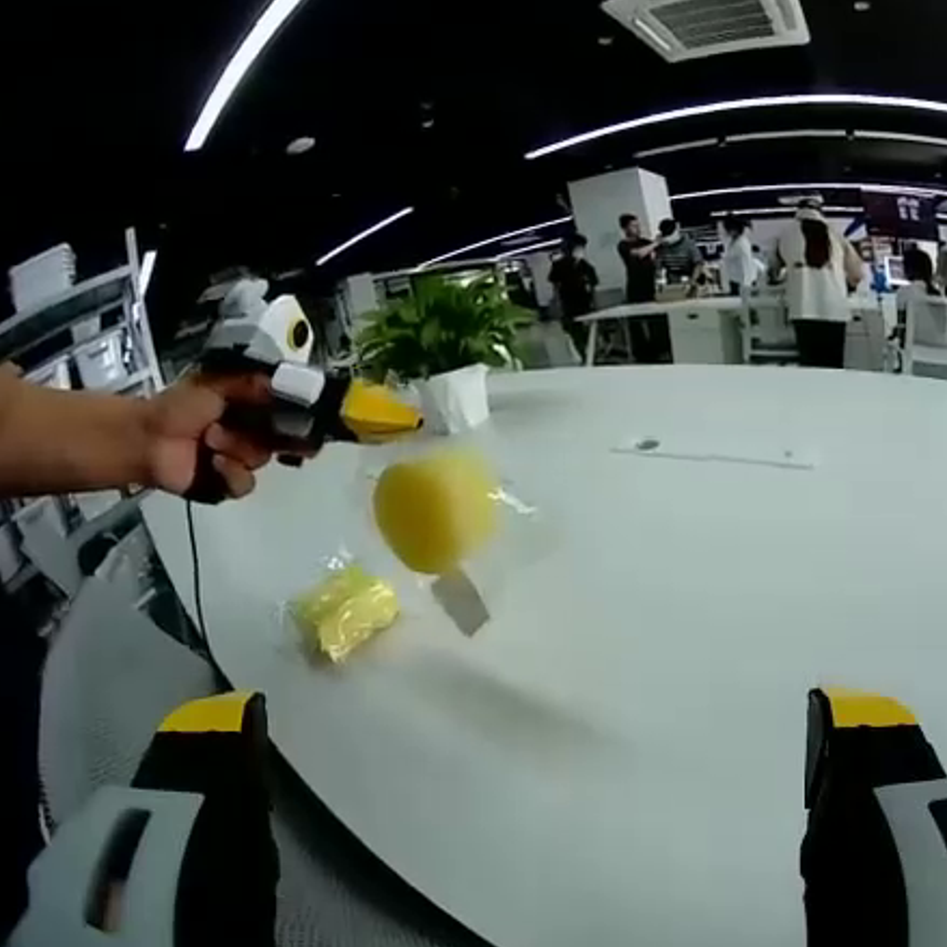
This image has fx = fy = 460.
**Question:** Considering only the green plant and the yellow ball, is the yellow ball in the foreground or the background?
**Answer:** The foreground.

**Question:** Reading the image line by line, starting at the top like a page of text, which of the green plant or the yellow ball comes later?
**Answer:** The yellow ball.

**Question:** Judging sizes from this photo as if everything were the same distance away, would you overestimate or underestimate the size of the green plant relative to the yellow ball?
**Answer:** Underestimate.

**Question:** Suppose you tipped the photo onto its side so its top edge faced right. Which of the yellow ball or the green plant would sit nearer the left edge?
**Answer:** The yellow ball.

